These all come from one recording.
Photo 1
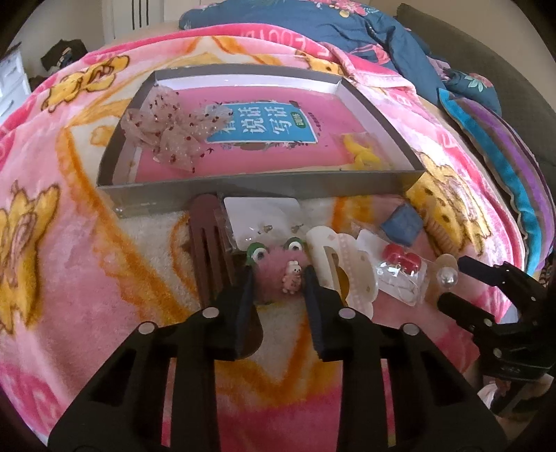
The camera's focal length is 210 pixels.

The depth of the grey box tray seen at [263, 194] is 6.2 inches.
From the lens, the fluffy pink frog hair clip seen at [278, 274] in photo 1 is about 4.3 inches away.
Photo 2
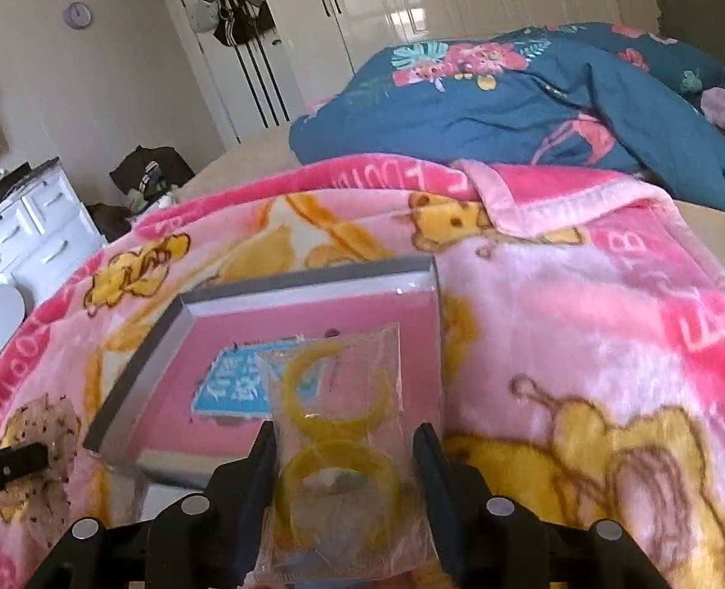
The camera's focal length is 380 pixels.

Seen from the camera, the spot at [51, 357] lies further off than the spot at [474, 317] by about 5.3 inches.
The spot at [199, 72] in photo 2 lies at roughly 109.2 inches from the camera.
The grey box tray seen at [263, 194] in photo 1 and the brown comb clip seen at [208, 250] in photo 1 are 2.3 inches apart.
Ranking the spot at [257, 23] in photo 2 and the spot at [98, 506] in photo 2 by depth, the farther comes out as the spot at [257, 23] in photo 2.
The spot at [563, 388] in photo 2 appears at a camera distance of 9.4 inches.
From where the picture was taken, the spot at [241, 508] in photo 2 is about 2.7 inches away.
